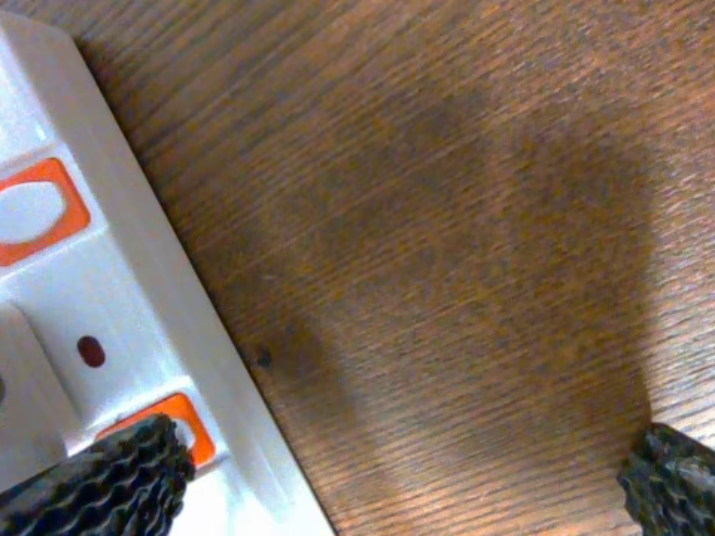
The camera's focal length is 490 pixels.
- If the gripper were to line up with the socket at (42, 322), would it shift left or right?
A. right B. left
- B
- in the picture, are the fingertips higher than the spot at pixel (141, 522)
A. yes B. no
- A
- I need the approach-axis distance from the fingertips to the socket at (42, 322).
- 11 millimetres.
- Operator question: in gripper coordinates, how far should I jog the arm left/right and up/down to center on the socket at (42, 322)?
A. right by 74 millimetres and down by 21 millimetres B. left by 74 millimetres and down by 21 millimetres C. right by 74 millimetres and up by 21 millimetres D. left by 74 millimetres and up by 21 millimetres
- D
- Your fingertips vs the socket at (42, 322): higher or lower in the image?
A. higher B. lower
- B
